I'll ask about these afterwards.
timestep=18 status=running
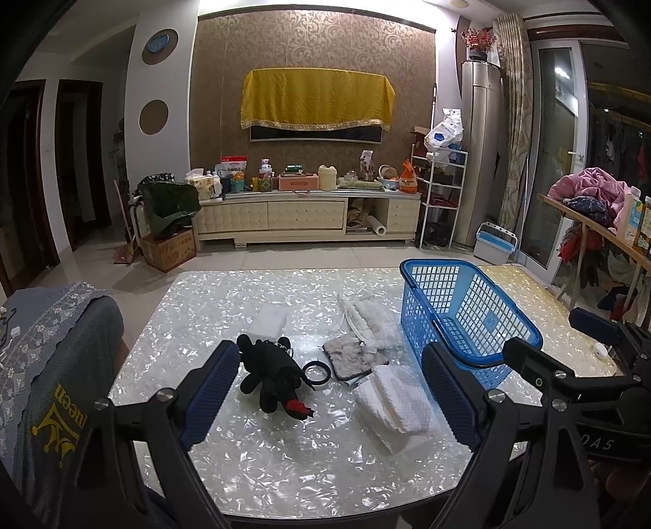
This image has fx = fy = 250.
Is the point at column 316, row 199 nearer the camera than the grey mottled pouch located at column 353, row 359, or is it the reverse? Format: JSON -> {"result": "grey mottled pouch located at column 353, row 359"}
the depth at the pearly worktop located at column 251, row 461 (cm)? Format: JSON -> {"result_cm": 24.3}
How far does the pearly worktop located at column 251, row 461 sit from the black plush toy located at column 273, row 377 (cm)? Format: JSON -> {"result_cm": 12.9}
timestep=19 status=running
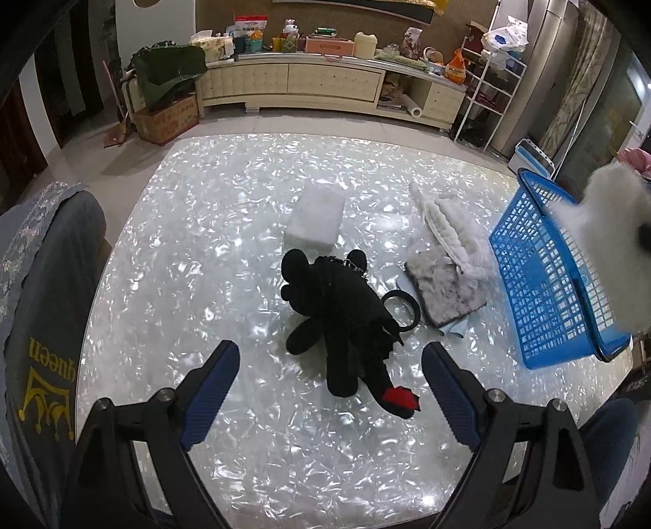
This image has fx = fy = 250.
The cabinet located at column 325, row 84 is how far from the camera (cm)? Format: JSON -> {"result_cm": 124.3}
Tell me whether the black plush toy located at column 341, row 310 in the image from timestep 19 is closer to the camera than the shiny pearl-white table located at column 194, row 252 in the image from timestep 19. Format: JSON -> {"result": true}
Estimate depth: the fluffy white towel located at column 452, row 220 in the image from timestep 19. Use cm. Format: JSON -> {"result_cm": 32.5}
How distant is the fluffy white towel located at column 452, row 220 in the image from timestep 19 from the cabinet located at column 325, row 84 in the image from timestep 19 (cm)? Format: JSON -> {"result_cm": 139.1}
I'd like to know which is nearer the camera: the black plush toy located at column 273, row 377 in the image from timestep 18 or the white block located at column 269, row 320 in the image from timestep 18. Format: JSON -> {"result": "black plush toy"}
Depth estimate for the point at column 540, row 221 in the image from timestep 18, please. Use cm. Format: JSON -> {"result_cm": 165.0}
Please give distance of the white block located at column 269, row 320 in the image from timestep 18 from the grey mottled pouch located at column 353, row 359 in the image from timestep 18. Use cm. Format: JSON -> {"result_cm": 18.2}
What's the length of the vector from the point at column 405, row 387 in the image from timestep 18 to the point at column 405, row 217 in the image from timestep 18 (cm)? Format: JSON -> {"result_cm": 175.3}
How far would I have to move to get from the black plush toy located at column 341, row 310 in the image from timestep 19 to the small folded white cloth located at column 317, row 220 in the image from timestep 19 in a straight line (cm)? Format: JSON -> {"result_cm": 13.3}
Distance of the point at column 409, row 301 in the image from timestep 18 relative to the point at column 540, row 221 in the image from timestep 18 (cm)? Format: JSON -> {"result_cm": 224.2}
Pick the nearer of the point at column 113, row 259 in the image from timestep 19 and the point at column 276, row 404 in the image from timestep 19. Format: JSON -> {"result": "point at column 276, row 404 in the image from timestep 19"}
